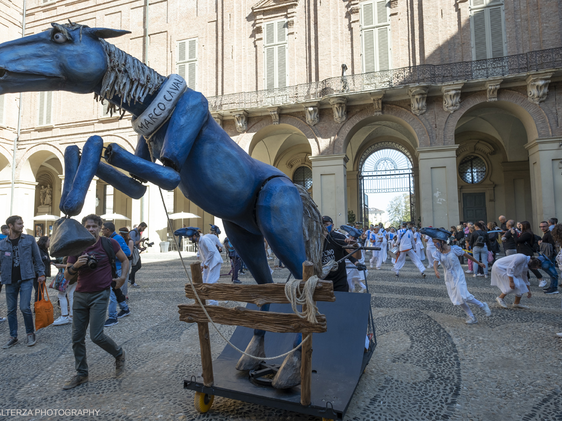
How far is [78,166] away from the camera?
6.70 feet

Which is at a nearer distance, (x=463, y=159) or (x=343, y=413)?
(x=343, y=413)

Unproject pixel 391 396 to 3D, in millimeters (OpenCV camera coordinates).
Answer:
(930, 1579, 3112)

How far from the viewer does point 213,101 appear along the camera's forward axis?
18936mm

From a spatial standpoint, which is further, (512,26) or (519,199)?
(519,199)

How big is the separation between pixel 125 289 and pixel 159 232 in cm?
1411

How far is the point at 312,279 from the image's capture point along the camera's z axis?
7.51 feet

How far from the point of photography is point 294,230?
2.73 metres

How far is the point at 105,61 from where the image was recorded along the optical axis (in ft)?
7.19

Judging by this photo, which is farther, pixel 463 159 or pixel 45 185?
pixel 45 185

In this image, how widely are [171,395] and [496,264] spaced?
6.09 m

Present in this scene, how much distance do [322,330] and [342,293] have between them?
1.40 meters

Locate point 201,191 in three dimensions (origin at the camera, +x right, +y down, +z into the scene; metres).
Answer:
(-0.55, -0.13, 2.48)

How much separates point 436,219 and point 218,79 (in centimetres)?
1300

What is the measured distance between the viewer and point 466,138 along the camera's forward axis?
22.7 m

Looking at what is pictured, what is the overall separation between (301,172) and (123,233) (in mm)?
19284

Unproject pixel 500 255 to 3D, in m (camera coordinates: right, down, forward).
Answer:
(9.51, 1.96, 16.06)

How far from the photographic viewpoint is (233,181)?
2.53 metres

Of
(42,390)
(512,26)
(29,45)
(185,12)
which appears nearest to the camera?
(29,45)

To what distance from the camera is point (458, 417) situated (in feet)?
9.19

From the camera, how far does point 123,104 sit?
2346 millimetres

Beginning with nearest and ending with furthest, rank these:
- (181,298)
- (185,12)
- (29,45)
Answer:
(29,45) → (181,298) → (185,12)

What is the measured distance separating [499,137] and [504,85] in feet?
20.8
